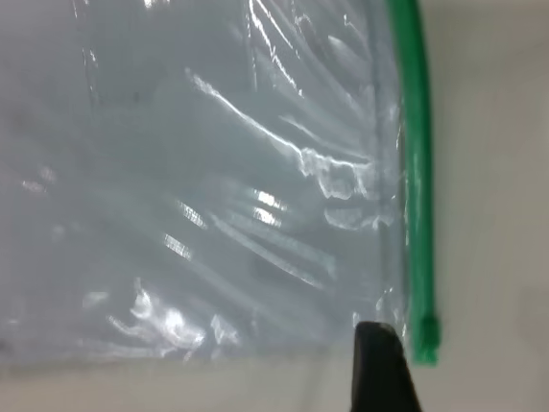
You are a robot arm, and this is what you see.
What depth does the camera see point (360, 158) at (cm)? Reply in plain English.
I'd estimate 22.6 cm.
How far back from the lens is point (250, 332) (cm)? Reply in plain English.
24.5 cm or so.
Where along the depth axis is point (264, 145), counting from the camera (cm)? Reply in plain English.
About 22.6 cm from the camera.
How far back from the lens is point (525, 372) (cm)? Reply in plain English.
It's roughly 24.3 cm from the lens.
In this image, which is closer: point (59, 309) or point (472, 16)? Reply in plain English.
Point (472, 16) sits closer.
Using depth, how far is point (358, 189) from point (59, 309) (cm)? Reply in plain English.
Around 13.5 cm, point to point.
